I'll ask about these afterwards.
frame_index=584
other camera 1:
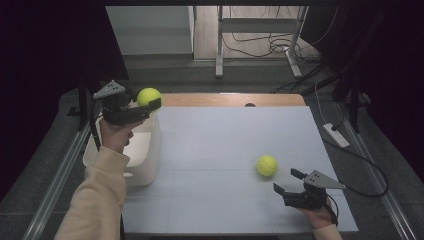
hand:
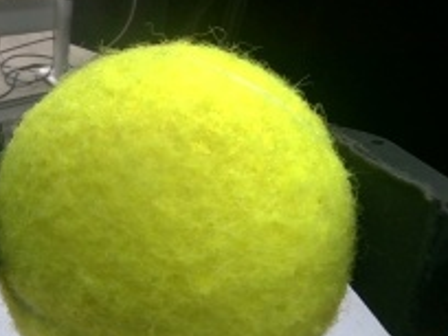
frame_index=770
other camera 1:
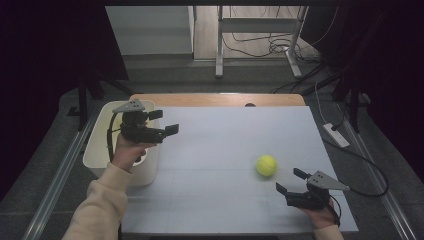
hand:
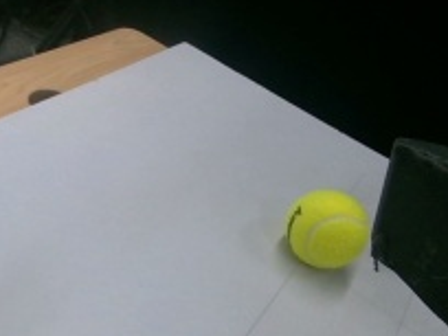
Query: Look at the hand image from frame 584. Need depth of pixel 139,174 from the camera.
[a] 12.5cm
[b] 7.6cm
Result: [b]
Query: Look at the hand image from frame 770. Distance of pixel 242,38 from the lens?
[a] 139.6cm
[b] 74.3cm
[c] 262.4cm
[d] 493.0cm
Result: [a]
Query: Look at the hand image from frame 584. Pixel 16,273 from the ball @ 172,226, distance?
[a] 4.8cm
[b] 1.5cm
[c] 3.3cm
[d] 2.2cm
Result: [c]
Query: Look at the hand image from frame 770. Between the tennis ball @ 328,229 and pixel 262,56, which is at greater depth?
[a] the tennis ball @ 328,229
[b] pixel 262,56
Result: [b]
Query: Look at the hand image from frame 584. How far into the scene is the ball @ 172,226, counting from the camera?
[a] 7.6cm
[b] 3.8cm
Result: [a]
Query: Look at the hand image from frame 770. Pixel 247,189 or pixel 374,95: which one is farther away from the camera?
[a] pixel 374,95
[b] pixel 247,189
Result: [a]
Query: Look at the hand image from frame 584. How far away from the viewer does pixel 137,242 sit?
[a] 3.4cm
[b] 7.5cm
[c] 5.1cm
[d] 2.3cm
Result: [b]
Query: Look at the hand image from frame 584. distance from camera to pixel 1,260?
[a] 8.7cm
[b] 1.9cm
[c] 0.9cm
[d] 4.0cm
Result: [a]
